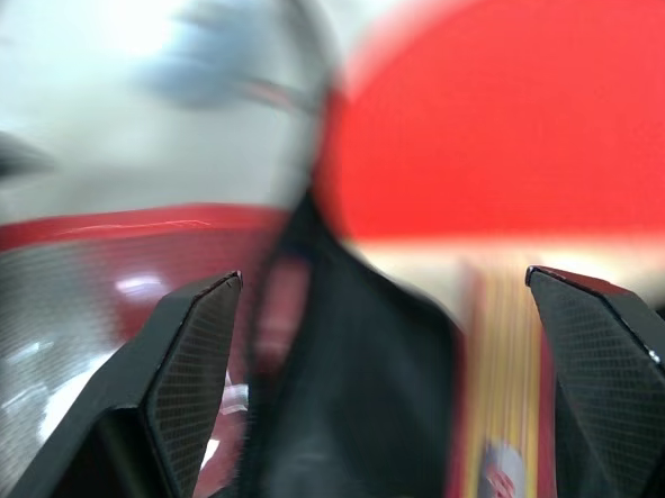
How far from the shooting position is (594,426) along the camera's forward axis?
7.9cm

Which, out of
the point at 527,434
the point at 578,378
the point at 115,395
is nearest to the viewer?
the point at 115,395

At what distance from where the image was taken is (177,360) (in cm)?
7.0

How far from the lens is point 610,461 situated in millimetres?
75

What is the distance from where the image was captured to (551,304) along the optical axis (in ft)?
0.314

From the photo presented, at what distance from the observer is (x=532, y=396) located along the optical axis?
0.153 metres

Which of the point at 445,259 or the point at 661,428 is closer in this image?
the point at 661,428

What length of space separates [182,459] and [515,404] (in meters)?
0.122

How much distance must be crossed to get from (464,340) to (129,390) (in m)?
0.134

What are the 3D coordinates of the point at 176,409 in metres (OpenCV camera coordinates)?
(-0.024, 0.025, 0.069)

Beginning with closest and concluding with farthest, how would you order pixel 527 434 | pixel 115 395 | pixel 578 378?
pixel 115 395
pixel 578 378
pixel 527 434

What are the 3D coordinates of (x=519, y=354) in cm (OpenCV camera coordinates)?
(6.8, 3.8, 16.0)

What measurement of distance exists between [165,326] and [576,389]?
7.7 cm

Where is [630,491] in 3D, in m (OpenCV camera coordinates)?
(0.047, 0.038, 0.069)

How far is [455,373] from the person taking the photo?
165 mm

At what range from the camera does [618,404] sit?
72mm

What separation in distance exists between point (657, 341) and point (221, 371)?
78 mm

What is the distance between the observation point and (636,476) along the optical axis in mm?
68

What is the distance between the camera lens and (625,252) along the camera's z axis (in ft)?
0.526

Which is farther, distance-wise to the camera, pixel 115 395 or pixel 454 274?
pixel 454 274

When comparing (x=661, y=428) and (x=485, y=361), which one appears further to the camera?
(x=485, y=361)

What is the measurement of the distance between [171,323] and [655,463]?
0.077 metres
